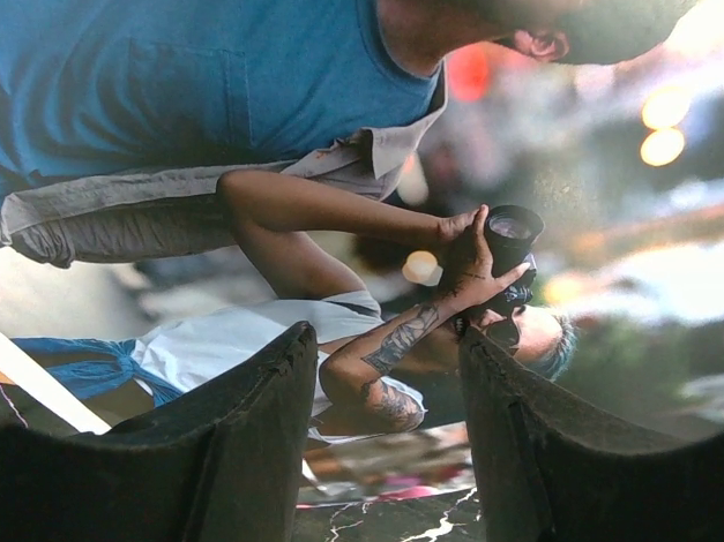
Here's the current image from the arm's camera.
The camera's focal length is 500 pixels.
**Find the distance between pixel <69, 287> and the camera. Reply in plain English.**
The camera's distance to pixel <69, 287> comes out to 15.5 cm.

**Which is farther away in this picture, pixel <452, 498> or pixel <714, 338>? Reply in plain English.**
Of the two, pixel <452, 498> and pixel <714, 338>, the farther is pixel <452, 498>.

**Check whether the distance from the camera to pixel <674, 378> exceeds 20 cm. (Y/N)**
N

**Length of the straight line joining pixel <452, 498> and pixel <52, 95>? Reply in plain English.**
Between pixel <452, 498> and pixel <52, 95>, the distance is 20.1 cm.

